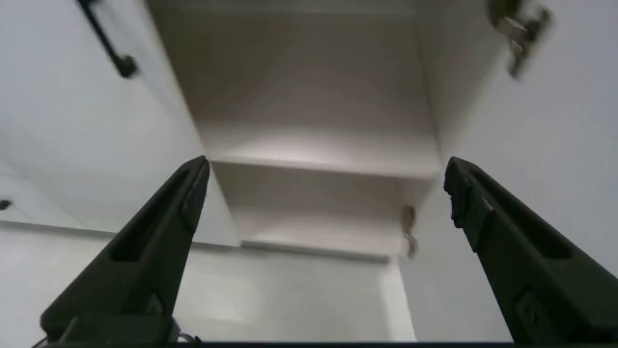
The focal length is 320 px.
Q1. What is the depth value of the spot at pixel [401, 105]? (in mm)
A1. 568

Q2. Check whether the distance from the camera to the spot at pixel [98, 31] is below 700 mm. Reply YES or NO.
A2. YES

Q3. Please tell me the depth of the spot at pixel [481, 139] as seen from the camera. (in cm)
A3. 35.8

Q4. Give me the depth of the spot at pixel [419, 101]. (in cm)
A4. 57.5

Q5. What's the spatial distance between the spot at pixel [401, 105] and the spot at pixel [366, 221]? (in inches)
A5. 10.9

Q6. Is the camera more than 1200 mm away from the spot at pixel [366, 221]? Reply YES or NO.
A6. NO

